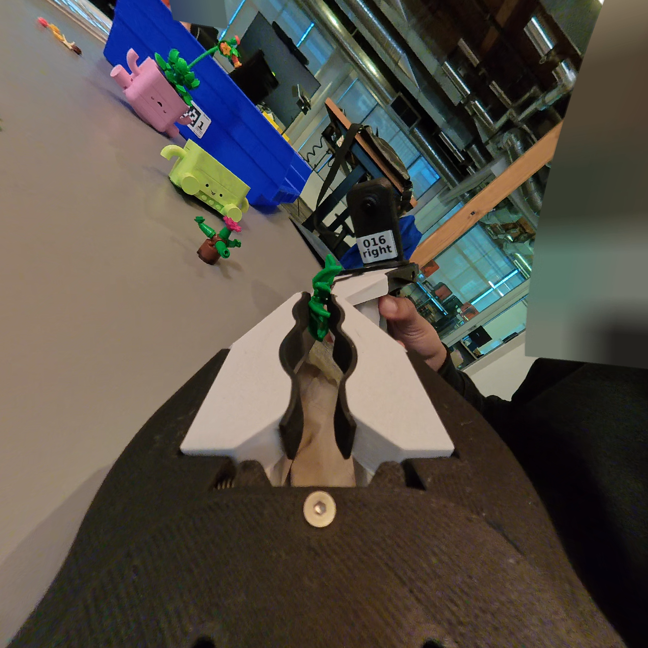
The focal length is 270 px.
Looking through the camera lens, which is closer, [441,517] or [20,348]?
[441,517]

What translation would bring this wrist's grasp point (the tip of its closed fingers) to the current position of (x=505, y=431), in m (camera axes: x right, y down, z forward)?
(0.205, 0.136, 0.154)

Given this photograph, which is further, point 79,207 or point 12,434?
point 79,207

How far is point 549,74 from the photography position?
8.927 ft

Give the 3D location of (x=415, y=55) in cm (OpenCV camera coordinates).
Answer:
(139.8, -409.2, 414.9)

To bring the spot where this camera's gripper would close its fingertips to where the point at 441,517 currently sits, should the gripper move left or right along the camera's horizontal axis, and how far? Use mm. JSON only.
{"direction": "right", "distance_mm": 21}

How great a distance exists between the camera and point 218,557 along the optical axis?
0.145 feet

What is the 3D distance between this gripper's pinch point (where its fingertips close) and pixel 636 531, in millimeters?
222

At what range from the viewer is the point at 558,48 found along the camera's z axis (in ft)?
6.661

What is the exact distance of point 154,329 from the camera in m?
0.135

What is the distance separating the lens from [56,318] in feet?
0.342

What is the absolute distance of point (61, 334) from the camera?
102 millimetres

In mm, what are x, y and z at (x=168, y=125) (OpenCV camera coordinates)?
(-188, -240, 328)

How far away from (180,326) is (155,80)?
1.037 ft

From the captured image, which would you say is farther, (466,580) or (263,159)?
(263,159)

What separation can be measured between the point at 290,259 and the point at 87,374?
0.321 meters

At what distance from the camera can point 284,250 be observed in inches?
15.84

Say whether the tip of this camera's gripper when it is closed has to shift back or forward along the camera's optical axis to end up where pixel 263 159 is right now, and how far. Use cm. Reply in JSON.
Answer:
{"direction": "forward", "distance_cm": 24.1}

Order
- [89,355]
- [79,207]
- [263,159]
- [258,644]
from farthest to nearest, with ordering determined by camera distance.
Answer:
[263,159] → [79,207] → [89,355] → [258,644]

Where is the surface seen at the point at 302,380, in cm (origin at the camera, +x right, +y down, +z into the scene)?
(-1.6, 4.4, 21.1)

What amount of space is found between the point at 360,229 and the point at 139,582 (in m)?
0.289

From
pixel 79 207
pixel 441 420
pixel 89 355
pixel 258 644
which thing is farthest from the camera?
pixel 79 207

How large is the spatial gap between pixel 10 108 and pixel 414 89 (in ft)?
18.988

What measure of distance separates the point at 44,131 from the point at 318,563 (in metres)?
0.271

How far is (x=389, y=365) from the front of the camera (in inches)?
3.48

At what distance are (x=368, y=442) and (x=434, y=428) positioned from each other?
0.68 inches

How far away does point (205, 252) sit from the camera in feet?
0.686
